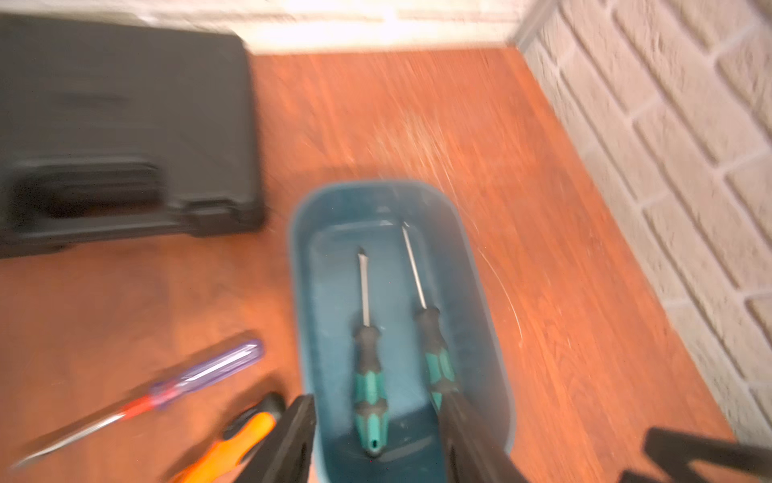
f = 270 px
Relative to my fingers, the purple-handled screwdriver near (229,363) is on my left.
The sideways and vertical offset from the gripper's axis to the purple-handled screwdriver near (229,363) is 0.132 m left and 0.103 m down.
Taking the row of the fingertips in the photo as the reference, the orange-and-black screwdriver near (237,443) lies below it.
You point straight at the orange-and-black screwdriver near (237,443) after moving 0.111 m left and 0.133 m down.
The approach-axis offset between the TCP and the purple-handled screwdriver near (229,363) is 0.105 m.
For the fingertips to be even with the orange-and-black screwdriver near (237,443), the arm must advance 0.059 m.
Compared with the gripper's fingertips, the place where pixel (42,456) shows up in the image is lower.
